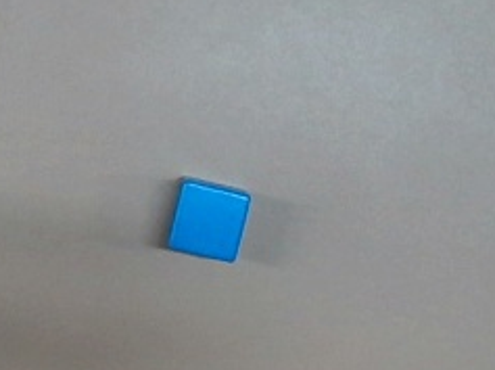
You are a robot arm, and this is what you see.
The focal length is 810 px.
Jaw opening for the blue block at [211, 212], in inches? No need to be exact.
~2in
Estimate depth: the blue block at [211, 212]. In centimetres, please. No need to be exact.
~57cm
